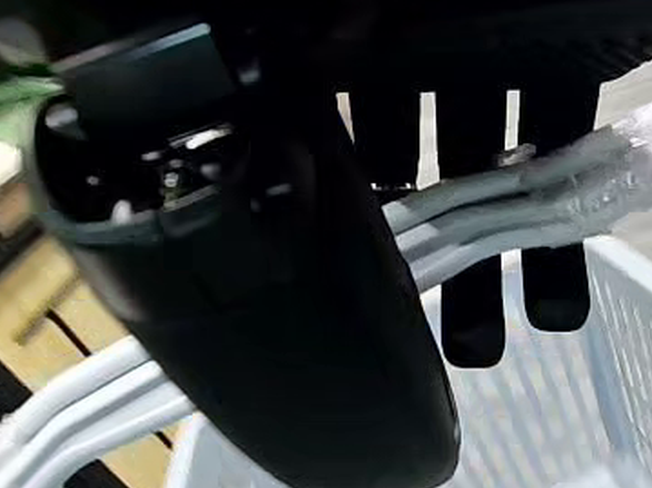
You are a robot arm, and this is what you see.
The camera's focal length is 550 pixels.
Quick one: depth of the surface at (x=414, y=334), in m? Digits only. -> 0.075
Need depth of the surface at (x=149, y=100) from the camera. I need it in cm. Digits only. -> 5.9
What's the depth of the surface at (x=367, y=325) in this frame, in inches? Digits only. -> 2.7
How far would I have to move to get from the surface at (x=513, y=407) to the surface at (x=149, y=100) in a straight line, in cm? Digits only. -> 37.6
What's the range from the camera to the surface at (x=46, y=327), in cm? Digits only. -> 89.1
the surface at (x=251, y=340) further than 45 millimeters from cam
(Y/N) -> Y
